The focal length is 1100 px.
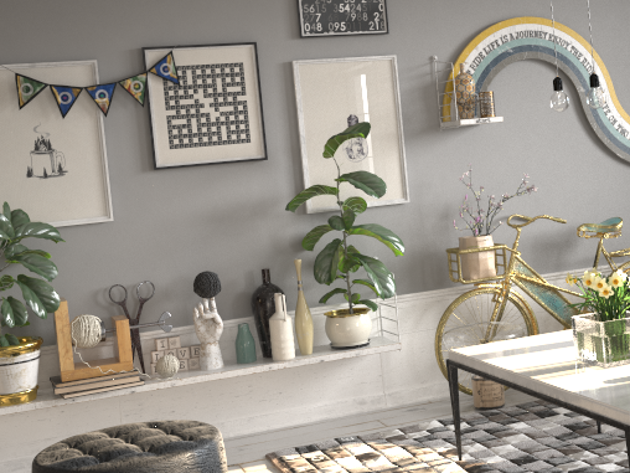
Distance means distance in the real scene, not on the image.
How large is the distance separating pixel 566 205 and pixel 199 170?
2.13m

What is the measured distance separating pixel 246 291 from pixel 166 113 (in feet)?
3.25

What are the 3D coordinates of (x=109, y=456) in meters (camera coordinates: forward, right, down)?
(4.24, -0.76, 0.82)

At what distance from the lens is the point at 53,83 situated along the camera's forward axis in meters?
5.42

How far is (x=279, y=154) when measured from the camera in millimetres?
5770

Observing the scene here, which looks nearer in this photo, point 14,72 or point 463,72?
point 14,72

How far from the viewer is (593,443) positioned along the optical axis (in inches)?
187

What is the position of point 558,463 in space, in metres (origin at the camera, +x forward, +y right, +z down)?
(4.54, 1.02, 0.95)

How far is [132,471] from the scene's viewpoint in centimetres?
409

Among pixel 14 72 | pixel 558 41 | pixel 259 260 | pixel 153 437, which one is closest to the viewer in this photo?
pixel 153 437

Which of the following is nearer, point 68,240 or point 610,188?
point 68,240

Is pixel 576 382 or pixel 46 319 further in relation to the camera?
pixel 46 319

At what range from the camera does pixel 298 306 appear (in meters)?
5.60

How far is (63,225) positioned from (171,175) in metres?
0.57

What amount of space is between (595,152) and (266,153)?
1.98m

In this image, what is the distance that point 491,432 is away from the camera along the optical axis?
16.9 feet

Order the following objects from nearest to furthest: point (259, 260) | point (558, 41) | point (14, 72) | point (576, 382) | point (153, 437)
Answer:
point (576, 382) → point (153, 437) → point (14, 72) → point (259, 260) → point (558, 41)

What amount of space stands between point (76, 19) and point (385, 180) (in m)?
1.77

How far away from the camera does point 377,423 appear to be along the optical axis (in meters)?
5.64

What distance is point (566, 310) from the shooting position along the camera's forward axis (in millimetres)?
6059

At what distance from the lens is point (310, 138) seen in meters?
5.79

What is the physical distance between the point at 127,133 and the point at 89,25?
1.81 ft

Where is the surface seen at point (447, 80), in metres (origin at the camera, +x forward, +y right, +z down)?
(6.02, 0.73, -0.87)
